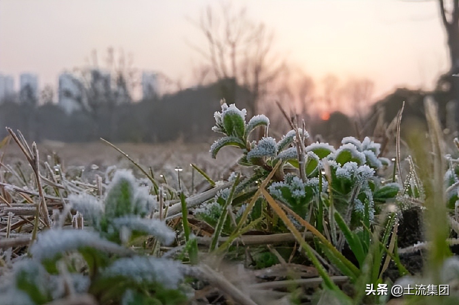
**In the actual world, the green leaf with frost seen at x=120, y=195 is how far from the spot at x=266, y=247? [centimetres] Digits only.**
7.7

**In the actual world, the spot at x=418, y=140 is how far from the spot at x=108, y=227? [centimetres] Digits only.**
8.8

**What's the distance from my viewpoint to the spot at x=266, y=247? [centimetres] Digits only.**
22.6

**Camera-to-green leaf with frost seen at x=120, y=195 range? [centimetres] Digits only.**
17.0

